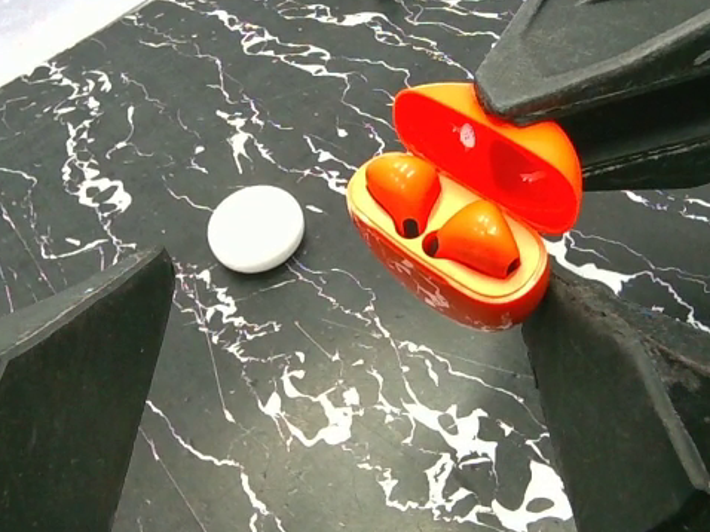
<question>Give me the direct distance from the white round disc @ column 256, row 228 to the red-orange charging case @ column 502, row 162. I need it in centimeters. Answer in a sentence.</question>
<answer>In the real scene, the white round disc @ column 256, row 228 and the red-orange charging case @ column 502, row 162 are separated by 19 centimeters, point to point.</answer>
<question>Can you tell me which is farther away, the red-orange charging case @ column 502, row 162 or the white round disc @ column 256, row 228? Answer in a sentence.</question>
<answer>Of the red-orange charging case @ column 502, row 162 and the white round disc @ column 256, row 228, the one with the larger depth is the white round disc.</answer>
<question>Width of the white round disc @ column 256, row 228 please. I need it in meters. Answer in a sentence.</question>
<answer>Width-wise, the white round disc @ column 256, row 228 comes in at 0.05 meters.</answer>
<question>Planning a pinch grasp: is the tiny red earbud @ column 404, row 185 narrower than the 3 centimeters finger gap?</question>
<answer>Yes.</answer>
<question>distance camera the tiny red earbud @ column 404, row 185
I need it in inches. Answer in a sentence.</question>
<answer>The z-distance from the camera to the tiny red earbud @ column 404, row 185 is 5 inches.</answer>
